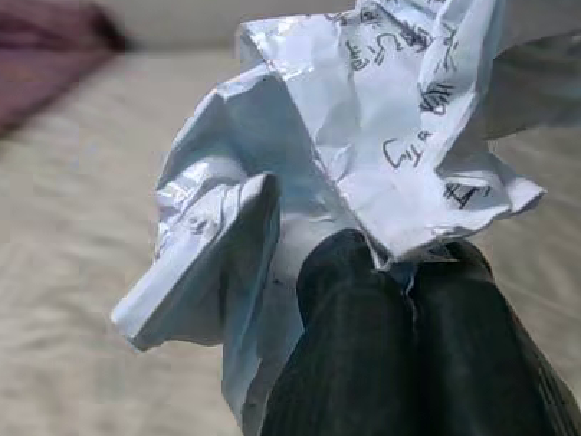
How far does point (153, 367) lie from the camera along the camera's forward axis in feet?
1.617

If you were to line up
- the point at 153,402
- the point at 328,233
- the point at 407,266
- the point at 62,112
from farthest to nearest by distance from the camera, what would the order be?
1. the point at 62,112
2. the point at 153,402
3. the point at 328,233
4. the point at 407,266

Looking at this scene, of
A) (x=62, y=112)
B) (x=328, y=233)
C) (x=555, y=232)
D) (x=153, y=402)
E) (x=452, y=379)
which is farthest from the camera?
(x=62, y=112)

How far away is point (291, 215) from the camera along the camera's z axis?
114 mm

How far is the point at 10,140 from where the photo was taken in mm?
961

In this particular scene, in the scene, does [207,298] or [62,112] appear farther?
[62,112]

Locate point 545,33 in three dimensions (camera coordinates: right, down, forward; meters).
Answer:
(0.043, -0.031, 0.095)

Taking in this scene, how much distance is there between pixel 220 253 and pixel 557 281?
50.3 centimetres

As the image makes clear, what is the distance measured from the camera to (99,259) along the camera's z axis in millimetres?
645

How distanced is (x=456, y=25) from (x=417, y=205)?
3.4 cm

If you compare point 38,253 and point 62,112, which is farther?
point 62,112

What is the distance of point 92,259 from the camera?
647 millimetres

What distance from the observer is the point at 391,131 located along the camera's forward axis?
9.4 cm

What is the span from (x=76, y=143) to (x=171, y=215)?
2.873 ft

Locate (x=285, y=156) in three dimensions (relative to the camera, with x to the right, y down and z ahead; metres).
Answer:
(-0.001, -0.012, 0.115)

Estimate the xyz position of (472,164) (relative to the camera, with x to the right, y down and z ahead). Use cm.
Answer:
(2.8, -0.8, 8.7)

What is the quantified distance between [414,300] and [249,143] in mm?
53

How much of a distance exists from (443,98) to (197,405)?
1.318ft

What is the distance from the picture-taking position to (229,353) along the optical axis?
0.360ft

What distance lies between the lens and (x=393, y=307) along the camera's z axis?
0.071 m

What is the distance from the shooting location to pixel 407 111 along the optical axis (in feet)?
0.313
